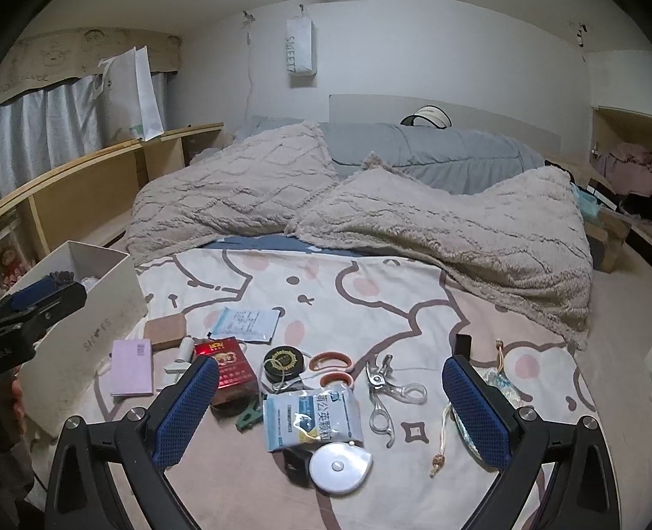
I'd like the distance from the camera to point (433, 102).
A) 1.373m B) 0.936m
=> B
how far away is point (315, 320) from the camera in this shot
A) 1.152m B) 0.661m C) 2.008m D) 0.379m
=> D
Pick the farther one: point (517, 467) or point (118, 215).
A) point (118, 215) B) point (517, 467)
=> A
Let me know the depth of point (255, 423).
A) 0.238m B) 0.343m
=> A
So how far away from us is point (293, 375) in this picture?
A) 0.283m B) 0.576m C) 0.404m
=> A
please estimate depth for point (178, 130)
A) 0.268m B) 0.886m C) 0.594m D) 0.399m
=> B
